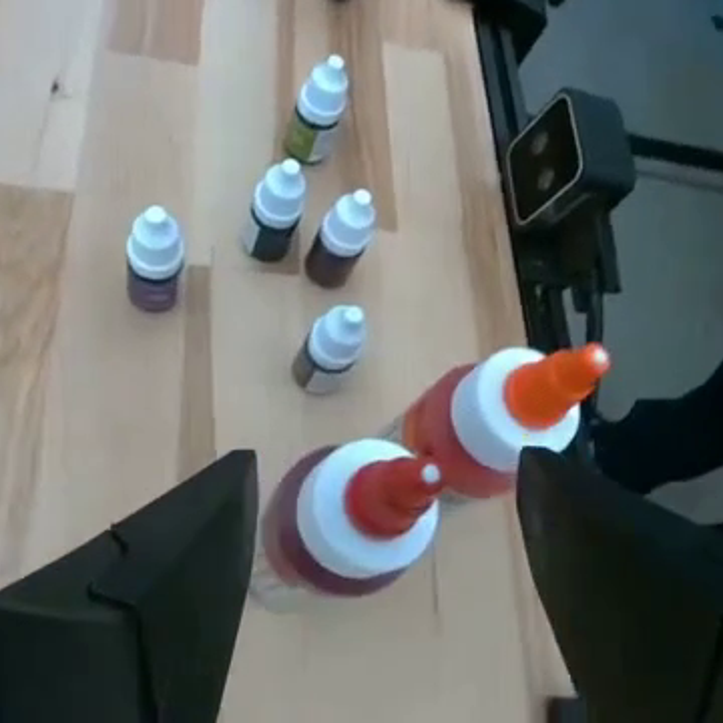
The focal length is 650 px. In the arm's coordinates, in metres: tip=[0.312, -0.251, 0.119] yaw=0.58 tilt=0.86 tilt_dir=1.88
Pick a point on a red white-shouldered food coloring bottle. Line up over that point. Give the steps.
Red white-shouldered food coloring bottle: at (348, 527)
Where the gripper would land: (364, 502)
Error right in the image ~ 0.000 m
Error up in the image ~ -0.002 m
Image right, in the arm's axes = (cos(yaw), sin(yaw)) = (cos(0.58), sin(0.58)) = (0.836, 0.548)
Image up, in the arm's axes = (-sin(yaw), cos(yaw)) = (-0.548, 0.836)
Move = error right * image right + error up * image up = 0.000 * (0.836, 0.548) + (-0.002) * (-0.548, 0.836) = (0.001, -0.002) m
New position = tip + move = (0.312, -0.251) + (0.001, -0.002) = (0.313, -0.253) m
Length of the move = sqrt(0.001**2 + (-0.002)**2) = 0.002 m
Already lined up (within 0.02 m)? 0.002 < 0.02, so yes
